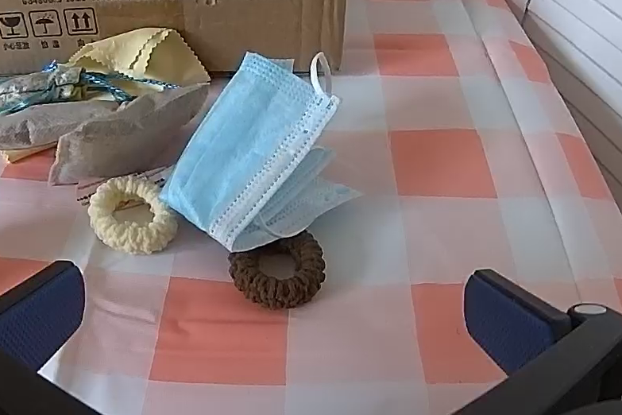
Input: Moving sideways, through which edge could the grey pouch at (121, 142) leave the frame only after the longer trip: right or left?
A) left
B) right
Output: B)
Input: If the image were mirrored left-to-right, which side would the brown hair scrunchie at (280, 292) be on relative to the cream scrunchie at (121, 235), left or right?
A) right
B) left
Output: B)
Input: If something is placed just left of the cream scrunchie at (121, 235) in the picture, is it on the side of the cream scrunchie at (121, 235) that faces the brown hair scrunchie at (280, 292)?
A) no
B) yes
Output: A)
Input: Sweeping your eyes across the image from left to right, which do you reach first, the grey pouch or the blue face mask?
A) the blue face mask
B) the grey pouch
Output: B)
